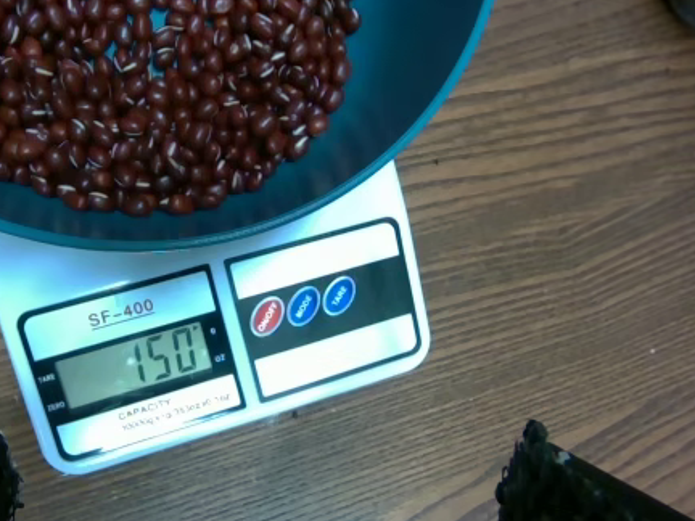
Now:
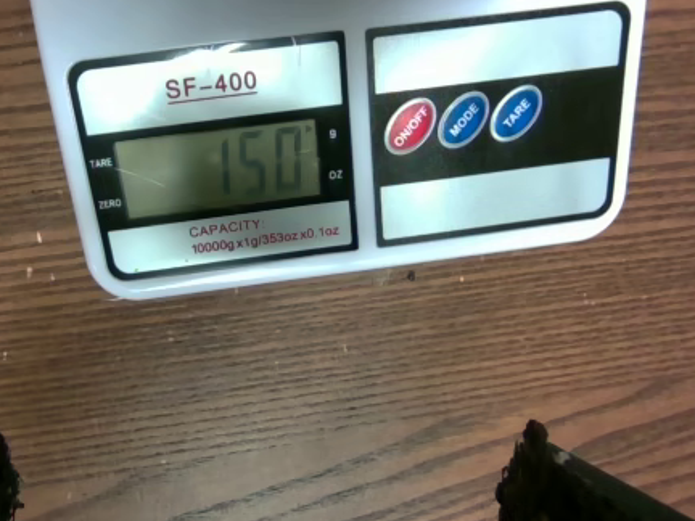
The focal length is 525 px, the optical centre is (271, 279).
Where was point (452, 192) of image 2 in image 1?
[307, 354]
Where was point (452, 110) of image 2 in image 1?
[294, 301]
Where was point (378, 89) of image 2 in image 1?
[240, 296]
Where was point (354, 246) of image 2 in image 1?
[243, 405]
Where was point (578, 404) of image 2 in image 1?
[443, 490]
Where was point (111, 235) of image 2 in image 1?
[59, 429]
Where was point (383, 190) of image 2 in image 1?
[257, 362]
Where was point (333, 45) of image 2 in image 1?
[203, 274]
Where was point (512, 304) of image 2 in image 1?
[375, 422]
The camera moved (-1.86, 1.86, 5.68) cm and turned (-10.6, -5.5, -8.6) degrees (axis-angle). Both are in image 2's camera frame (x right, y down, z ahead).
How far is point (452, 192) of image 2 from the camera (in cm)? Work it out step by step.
Match in image 1: (307, 354)
Lens distortion: small
Without the rotation = (307, 354) rotated by (10.6, 5.5, 8.6) degrees = (353, 265)
Disparity in x = 353 − 452 = -99 px
Pixels from centre = 353 − 271 = 82 px
Depth = (focal length × move right − pixels from centre × move ahead) / disparity = (525 × (-1.86) − 82 × 5.68) / (-99) = (-976.5 − 465.76) / (-99) = -1442.26 / (-99) = 14.6 cm
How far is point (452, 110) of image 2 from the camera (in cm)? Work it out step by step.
Match in image 1: (294, 301)
Lens distortion: small
Without the rotation = (294, 301) rotated by (10.6, 5.5, 8.6) degrees = (349, 211)
Disparity in x = 349 − 452 = -103 px
Pixels from centre = 349 − 271 = 78 px
Depth = (focal length × move right − pixels from centre × move ahead) / disparity = (525 × (-1.86) − 78 × 5.68) / (-103) = (-976.5 − 443.04) / (-103) = -1419.54 / (-103) = 13.8 cm
